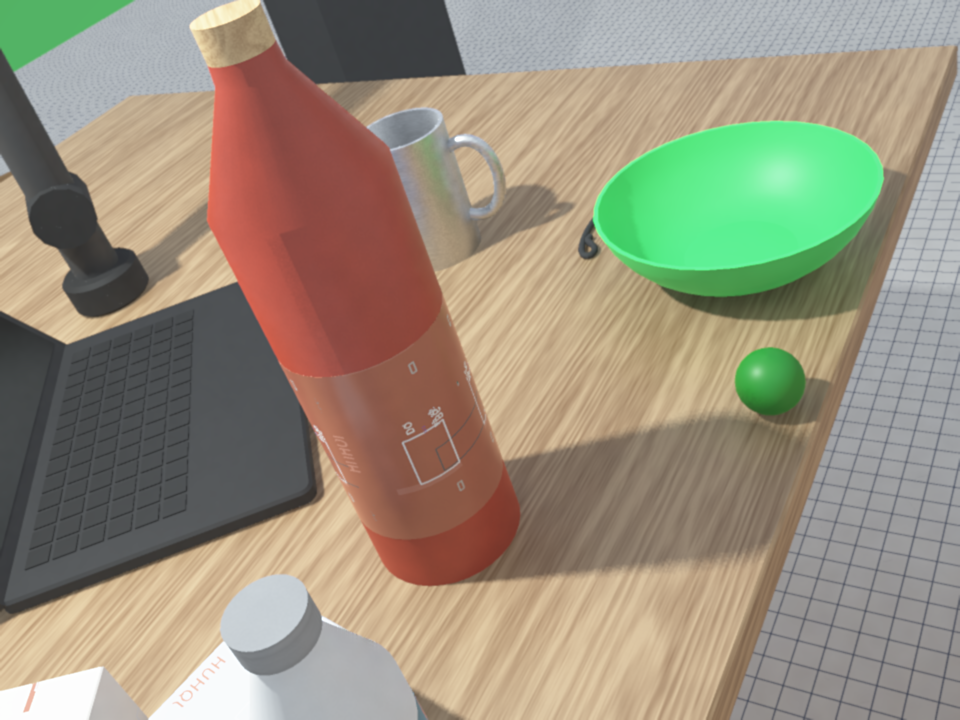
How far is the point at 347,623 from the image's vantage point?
53.2 cm

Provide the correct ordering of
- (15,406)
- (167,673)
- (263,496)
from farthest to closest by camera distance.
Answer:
(15,406) → (263,496) → (167,673)

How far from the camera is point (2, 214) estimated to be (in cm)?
120.6

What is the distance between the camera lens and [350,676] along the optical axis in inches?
12.66

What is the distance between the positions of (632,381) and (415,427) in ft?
0.671

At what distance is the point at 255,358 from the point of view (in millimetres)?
752

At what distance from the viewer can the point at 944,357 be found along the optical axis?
1.589 meters

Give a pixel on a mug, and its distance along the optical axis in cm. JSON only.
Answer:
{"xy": [439, 182], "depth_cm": 76.2}

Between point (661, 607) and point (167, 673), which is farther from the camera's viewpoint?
point (167, 673)

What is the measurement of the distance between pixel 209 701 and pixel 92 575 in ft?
0.727

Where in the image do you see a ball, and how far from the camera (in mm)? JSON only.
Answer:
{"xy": [770, 381], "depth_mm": 541}

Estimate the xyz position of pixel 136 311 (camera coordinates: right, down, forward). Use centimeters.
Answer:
(-32.1, -4.5, 89.7)

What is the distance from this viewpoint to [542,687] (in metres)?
0.467

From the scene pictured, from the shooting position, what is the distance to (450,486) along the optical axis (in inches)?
19.55

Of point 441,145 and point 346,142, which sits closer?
point 346,142

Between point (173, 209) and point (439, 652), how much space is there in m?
0.723

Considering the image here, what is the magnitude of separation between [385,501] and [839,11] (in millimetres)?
2745

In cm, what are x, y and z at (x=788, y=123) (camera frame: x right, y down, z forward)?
(23.0, -17.7, 71.8)

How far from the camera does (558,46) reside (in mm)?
3173
